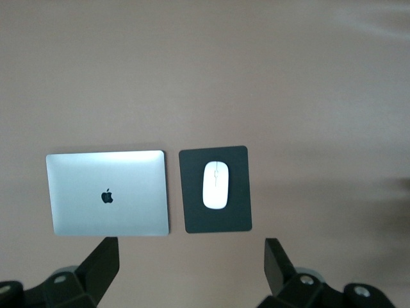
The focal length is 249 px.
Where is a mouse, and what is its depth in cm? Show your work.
Position in the image: (216, 185)
Edge pixels: (214, 208), (216, 161)
Size in pixels = √((216 − 214)² + (208 − 161)²) = 47 px
Physical size ≈ 11.4 cm
Distance from the camera = focal length × physical size ÷ size in pixels = 249 × 11.4 ÷ 47 = 60.4 cm
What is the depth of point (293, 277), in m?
0.111
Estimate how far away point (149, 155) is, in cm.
59.9
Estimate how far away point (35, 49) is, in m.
0.604
